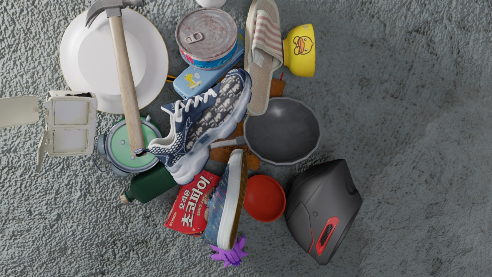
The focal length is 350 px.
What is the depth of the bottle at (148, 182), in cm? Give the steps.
Endpoints: (122, 201), (169, 172)
Physical span ≈ 13.0 cm
Span in pixels = √((169 - 122)² + (201 - 172)²) = 55 px
Distance from the camera = focal length · physical span / span in pixels = 350 · 13.0 / 55 = 82.7 cm
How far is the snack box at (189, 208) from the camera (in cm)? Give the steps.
Endpoints: (205, 170), (182, 233)
Physical span ≈ 16.1 cm
Span in pixels = √((205 - 182)² + (233 - 170)²) = 67 px
Distance from the camera = focal length · physical span / span in pixels = 350 · 16.1 / 67 = 84.1 cm
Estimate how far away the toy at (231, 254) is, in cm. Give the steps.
Endpoints: (211, 254), (247, 254)
Physical span ≈ 9.5 cm
Span in pixels = 247 - 211 = 36 px
Distance from the camera = focal length · physical span / span in pixels = 350 · 9.5 / 36 = 92.4 cm
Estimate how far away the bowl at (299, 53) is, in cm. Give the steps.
Endpoints: (298, 25), (301, 76)
Physical span ≈ 11.7 cm
Span in pixels = √((301 - 298)² + (76 - 25)²) = 51 px
Distance from the camera = focal length · physical span / span in pixels = 350 · 11.7 / 51 = 80.3 cm
